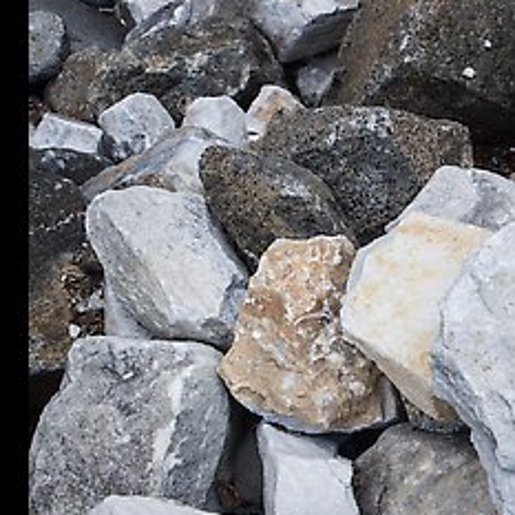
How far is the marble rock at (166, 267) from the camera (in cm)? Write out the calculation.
Edge pixels: (126, 187), (223, 349)
True span: about 34.4 cm
Span in the image = sqrt((223 - 126)^2 + (349 - 187)^2) = 189 px
Focal length: about 1300 px
Distance from the camera = focal length * true span / span in the image = 1300 * 34.4 / 189 = 236.6 cm
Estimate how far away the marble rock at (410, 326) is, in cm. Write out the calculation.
Edge pixels: (452, 220), (417, 410)
True span: about 30.6 cm
Span in the image = sqrt((452 - 417)^2 + (410 - 220)^2) = 193 px
Distance from the camera = focal length * true span / span in the image = 1300 * 30.6 / 193 = 206.1 cm
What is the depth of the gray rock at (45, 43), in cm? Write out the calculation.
Edge pixels: (43, 10), (43, 84)
True span: about 22.7 cm
Span in the image = 84 - 10 = 74 px
Distance from the camera = focal length * true span / span in the image = 1300 * 22.7 / 74 = 398.8 cm
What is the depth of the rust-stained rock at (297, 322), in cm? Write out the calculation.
Edge pixels: (311, 237), (310, 434)
True span: about 33.0 cm
Span in the image = sqrt((311 - 310)^2 + (434 - 237)^2) = 197 px
Distance from the camera = focal length * true span / span in the image = 1300 * 33.0 / 197 = 217.8 cm
